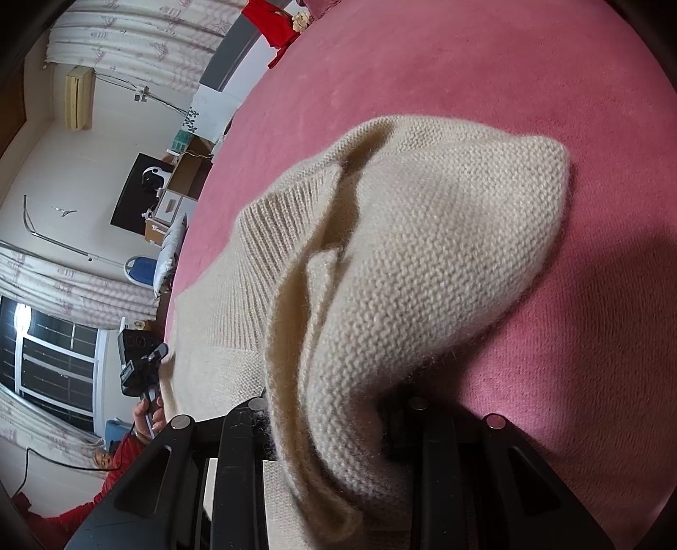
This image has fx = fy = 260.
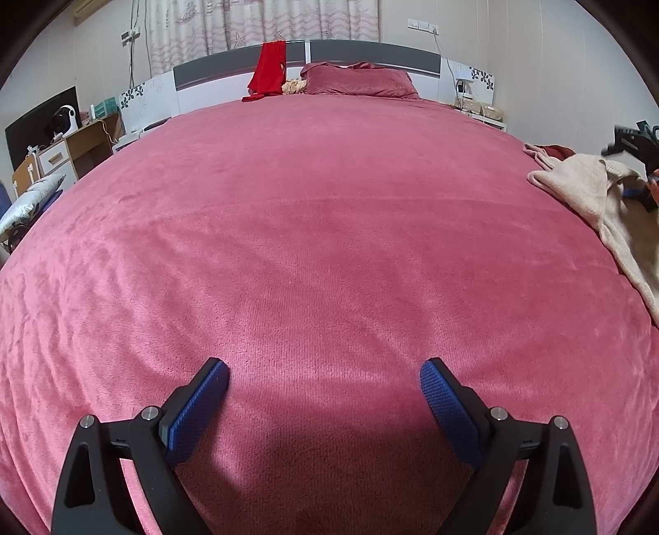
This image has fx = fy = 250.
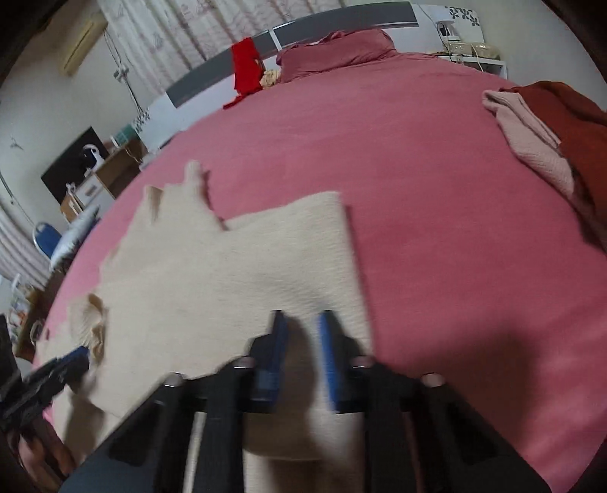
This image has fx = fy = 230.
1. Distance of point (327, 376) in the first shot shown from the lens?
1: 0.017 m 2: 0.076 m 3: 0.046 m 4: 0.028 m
2
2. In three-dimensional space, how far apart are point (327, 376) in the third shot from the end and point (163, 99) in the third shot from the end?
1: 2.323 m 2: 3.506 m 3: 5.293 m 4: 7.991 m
1
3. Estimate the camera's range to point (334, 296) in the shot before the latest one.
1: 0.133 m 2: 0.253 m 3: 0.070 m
1
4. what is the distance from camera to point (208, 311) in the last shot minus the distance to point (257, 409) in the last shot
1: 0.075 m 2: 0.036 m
1
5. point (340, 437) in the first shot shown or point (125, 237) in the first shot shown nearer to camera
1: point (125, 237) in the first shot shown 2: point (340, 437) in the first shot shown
2
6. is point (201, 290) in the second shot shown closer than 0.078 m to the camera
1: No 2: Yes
1
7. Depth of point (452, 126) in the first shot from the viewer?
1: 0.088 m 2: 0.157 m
1
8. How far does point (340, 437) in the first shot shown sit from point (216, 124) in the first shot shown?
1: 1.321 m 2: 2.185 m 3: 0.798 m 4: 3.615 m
2
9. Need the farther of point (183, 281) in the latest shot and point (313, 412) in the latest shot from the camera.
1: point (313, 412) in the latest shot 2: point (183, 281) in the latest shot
2
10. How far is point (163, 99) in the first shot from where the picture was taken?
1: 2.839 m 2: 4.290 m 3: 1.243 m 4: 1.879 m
3
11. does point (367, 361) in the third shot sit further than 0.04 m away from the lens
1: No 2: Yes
2
